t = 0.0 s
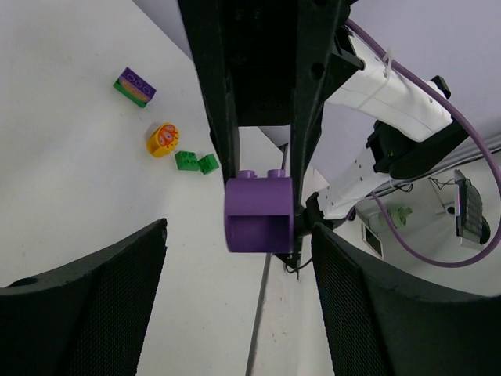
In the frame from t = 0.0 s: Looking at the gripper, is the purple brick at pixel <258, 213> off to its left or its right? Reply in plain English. That's right.
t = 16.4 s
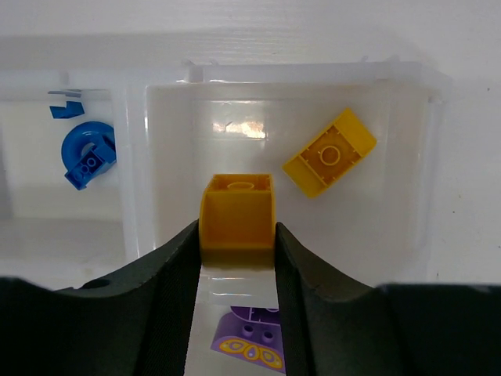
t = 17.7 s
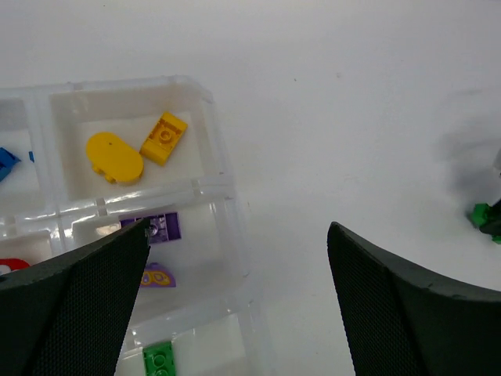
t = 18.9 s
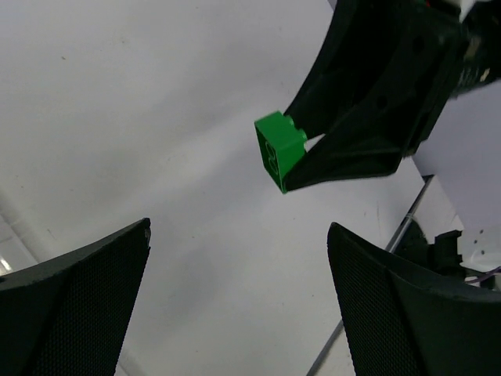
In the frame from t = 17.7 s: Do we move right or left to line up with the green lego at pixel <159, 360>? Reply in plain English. My answer: left.
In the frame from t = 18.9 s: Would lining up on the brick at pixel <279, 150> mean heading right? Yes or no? Yes
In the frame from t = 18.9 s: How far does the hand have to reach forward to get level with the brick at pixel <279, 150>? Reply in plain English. Roughly 56 millimeters ahead of the tips.
